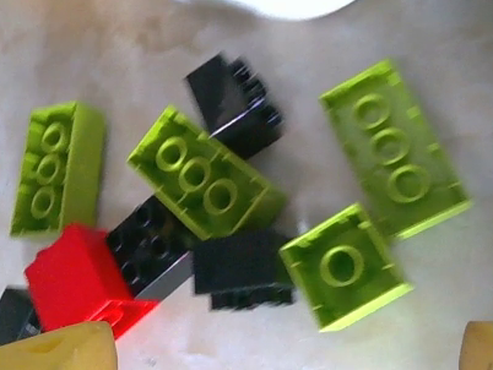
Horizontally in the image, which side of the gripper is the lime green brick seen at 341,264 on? Right
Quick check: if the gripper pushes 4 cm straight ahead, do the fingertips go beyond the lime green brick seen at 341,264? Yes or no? No
